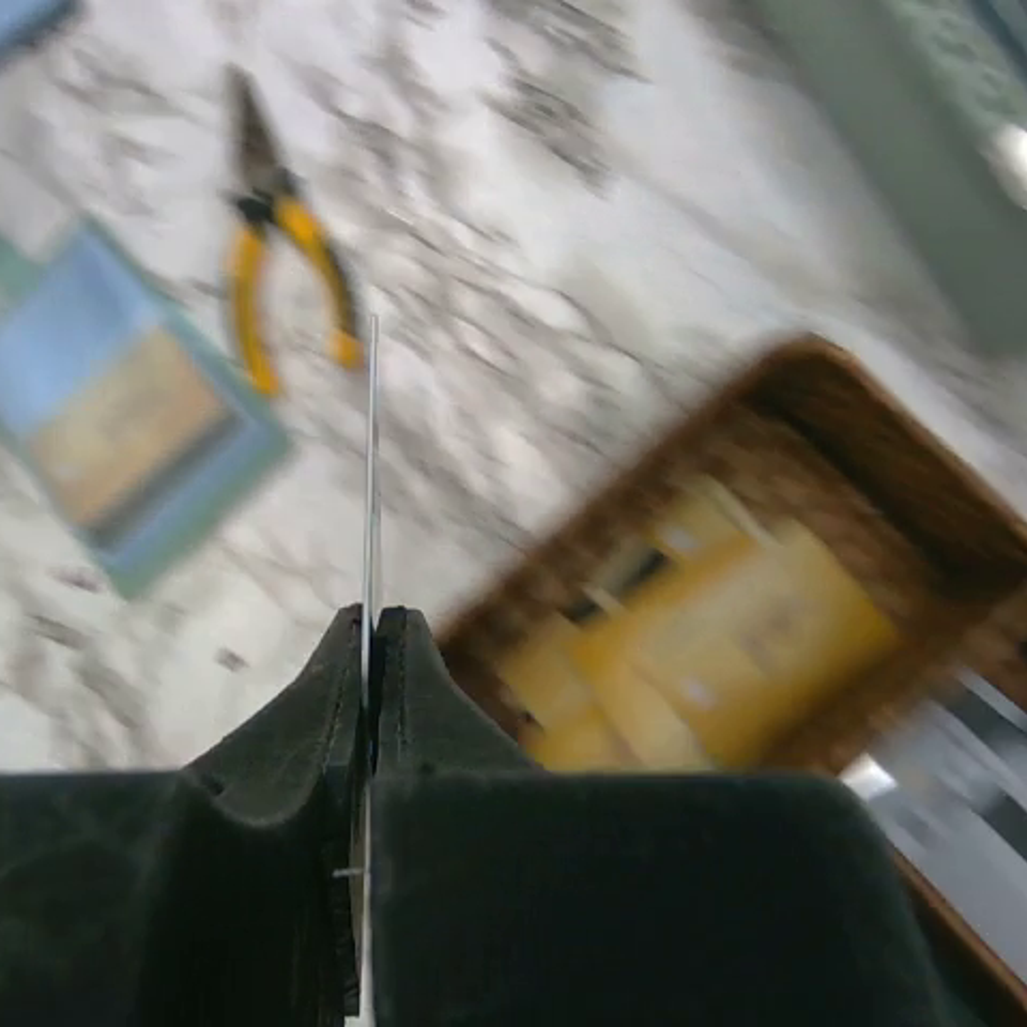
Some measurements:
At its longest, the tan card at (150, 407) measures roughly 0.088 meters.
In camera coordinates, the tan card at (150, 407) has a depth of 0.386 meters.
